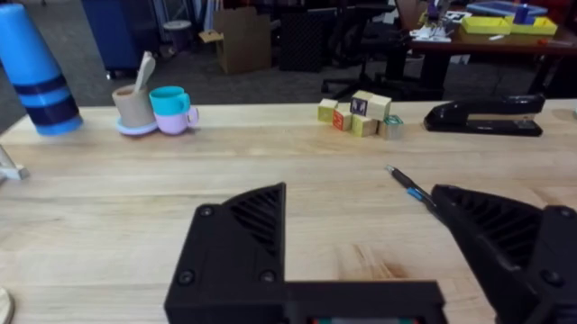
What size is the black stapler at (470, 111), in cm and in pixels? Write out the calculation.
Actual span: about 16.4 cm
Edge pixels: (431, 110), (534, 115)
Span in the image = sqrt((534 - 431)^2 + (115 - 110)^2) = 103 px
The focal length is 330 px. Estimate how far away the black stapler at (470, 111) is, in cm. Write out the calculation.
Depth = focal length * actual span / span in the image = 330 * 16.4 / 103 = 52.5 cm
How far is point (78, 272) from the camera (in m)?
0.34
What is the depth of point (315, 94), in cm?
283.8
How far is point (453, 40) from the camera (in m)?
1.31
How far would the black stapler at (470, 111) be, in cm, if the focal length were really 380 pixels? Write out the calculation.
Depth = focal length * actual span / span in the image = 380 * 16.4 / 103 = 60.5 cm
